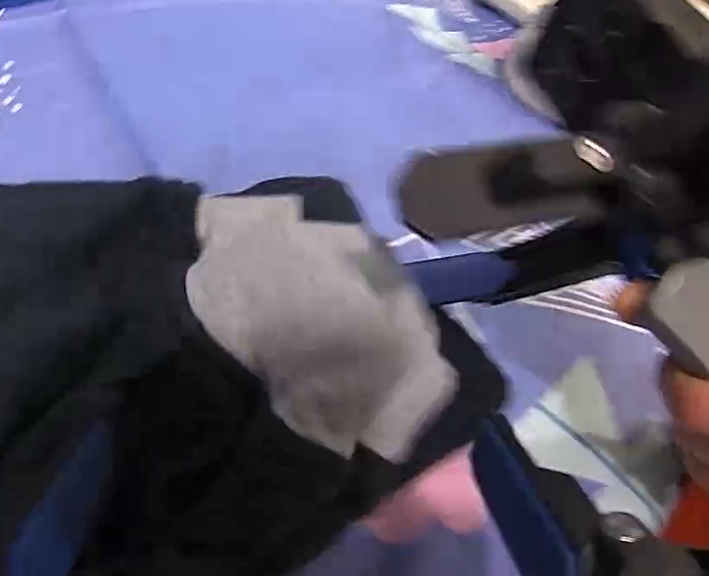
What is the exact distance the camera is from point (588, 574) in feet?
0.22

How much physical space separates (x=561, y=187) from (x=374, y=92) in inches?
12.76

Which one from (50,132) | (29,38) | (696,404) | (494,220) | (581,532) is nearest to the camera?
(581,532)

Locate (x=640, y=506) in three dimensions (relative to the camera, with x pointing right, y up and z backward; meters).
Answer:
(0.131, -0.096, -0.197)

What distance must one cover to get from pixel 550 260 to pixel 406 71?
311mm

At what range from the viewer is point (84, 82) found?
29.8 cm

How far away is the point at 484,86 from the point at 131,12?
1.109ft

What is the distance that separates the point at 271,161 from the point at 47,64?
18.1 cm

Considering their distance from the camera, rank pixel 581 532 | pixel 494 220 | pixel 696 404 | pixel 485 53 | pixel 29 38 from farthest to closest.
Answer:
pixel 485 53 → pixel 29 38 → pixel 696 404 → pixel 494 220 → pixel 581 532

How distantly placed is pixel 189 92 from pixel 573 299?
27.3cm

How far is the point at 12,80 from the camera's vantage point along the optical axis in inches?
10.99

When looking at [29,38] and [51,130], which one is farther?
[29,38]

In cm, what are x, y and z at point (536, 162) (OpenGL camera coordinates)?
(3.9, 2.6, -10.4)

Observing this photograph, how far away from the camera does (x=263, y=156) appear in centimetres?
30.4

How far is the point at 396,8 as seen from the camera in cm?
55.8

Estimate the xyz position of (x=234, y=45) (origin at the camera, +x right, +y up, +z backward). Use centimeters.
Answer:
(-9.2, 19.3, -38.0)

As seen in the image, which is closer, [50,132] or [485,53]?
[50,132]

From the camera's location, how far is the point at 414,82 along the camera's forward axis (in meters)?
0.44

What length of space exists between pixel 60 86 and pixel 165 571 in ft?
1.00

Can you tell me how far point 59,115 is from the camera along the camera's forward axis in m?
0.27

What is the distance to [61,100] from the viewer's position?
11.11 inches

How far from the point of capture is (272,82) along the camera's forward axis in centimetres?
36.4

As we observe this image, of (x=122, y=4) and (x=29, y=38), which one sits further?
(x=122, y=4)
